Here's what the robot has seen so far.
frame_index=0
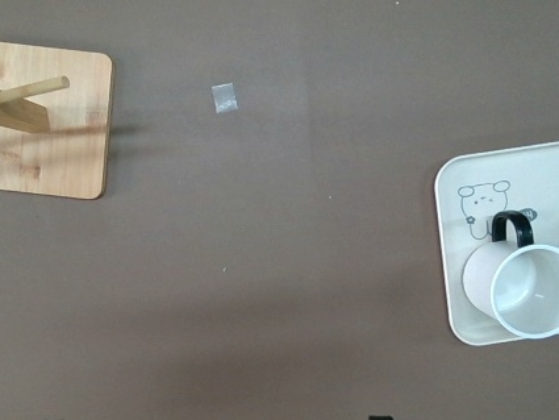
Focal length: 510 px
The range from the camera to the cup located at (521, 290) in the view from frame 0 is 23.4 inches.
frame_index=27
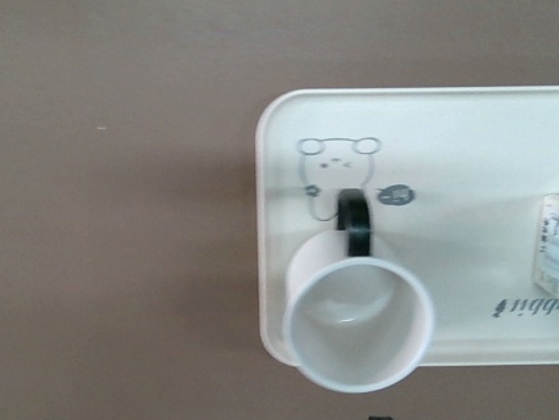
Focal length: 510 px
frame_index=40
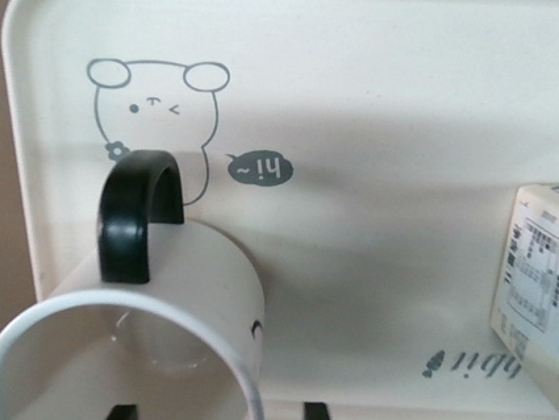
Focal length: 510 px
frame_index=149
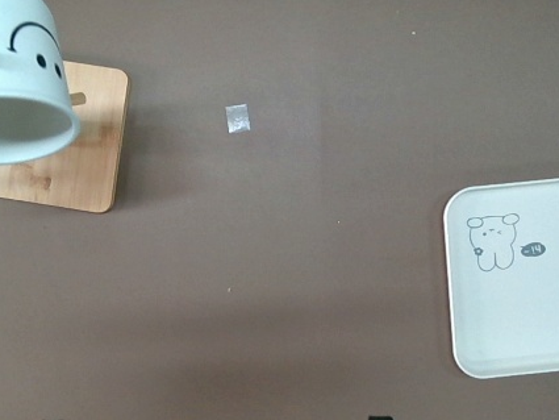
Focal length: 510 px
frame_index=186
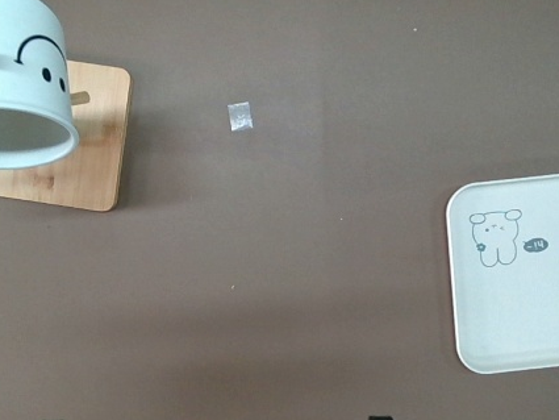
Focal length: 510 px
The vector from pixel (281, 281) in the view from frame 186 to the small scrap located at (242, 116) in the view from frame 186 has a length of 7.5 inches.
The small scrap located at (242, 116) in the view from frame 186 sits 22.5 inches from the camera.
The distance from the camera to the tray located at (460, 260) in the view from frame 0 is 23.2 inches.
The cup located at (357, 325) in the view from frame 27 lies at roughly 16.0 inches from the camera.
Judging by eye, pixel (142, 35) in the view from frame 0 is 22.0 inches from the camera.
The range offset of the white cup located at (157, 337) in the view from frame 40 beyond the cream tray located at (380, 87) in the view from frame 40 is 1.3 inches.
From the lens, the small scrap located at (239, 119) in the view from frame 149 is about 22.5 inches away.
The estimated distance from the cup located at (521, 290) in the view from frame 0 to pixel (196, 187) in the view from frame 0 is 15.4 inches.
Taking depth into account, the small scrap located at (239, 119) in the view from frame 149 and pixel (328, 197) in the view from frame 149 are 5.2 inches apart.
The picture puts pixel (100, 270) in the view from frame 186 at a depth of 22.3 inches.
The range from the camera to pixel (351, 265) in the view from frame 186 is 22.9 inches.
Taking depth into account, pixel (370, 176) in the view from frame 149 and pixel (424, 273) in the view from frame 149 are 4.9 inches apart.
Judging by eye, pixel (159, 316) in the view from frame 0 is 22.6 inches from the camera.
